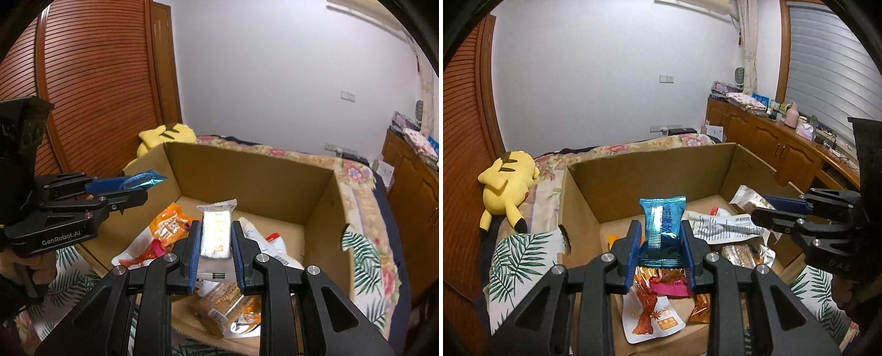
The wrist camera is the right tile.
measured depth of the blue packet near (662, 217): 0.12 m.
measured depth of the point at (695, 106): 1.98 m.
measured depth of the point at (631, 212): 0.29 m.
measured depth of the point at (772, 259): 0.21 m.
